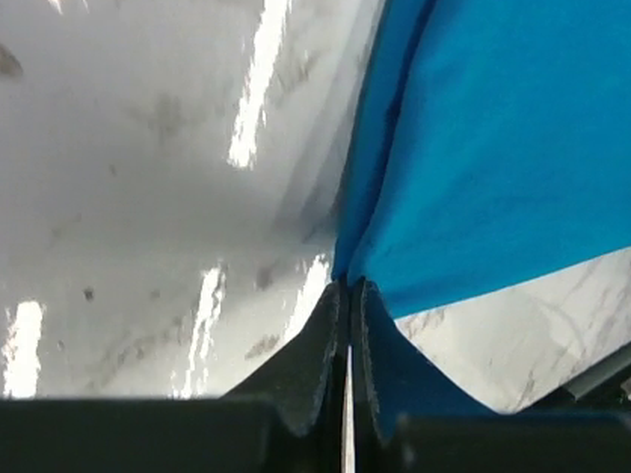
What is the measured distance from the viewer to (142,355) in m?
0.14

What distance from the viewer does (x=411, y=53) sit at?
0.13 meters

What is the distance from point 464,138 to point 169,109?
7.8cm

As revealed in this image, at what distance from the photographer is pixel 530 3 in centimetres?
14.1

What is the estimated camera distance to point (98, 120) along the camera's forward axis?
10.2 centimetres

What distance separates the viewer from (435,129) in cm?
14.2

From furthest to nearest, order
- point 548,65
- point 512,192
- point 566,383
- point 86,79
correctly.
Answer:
point 566,383 → point 512,192 → point 548,65 → point 86,79

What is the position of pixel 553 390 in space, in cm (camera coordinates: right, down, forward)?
(17.7, 11.4, 42.9)

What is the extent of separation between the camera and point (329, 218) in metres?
0.15

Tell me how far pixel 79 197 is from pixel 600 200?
0.19 meters

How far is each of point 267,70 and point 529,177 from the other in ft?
0.33

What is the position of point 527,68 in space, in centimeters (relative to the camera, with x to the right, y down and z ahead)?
(5.7, -4.5, 15.4)

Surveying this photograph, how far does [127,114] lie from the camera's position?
0.10m

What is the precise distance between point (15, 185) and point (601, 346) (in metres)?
0.45

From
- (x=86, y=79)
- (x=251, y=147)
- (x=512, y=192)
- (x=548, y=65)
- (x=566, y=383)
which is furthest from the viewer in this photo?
(x=566, y=383)

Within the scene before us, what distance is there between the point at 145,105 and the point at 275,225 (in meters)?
0.05

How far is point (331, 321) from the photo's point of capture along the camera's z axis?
0.12 m

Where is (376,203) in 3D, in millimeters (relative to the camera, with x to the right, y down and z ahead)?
(15, -8, 146)

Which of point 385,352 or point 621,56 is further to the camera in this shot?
point 621,56

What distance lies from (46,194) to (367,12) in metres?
0.07

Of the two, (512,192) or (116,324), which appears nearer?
(116,324)

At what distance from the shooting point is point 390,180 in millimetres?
143

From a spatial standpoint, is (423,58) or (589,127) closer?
(423,58)
